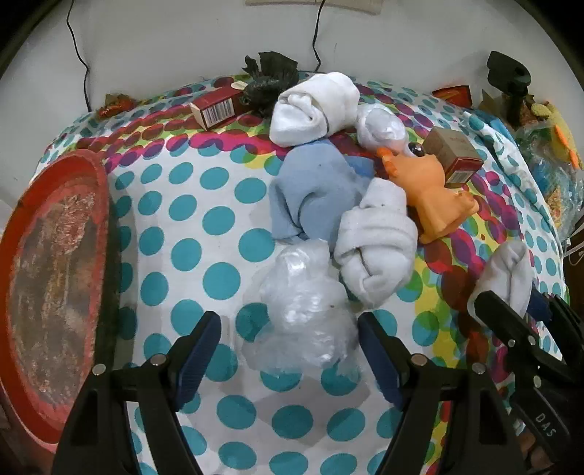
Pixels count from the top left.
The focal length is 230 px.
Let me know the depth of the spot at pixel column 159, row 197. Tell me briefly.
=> 16.3 centimeters from the camera.
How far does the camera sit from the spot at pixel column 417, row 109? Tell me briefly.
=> Close to 22.5 centimeters.
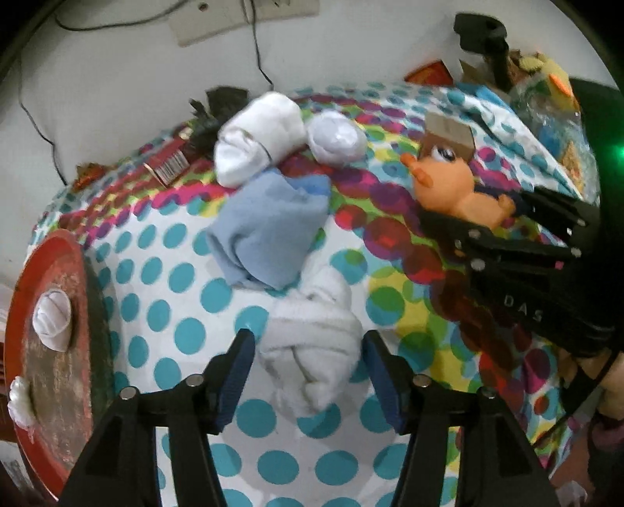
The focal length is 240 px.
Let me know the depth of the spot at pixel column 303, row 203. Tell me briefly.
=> 15.5 centimeters from the camera.
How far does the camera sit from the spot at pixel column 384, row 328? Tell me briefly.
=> Close to 13.3 centimeters.
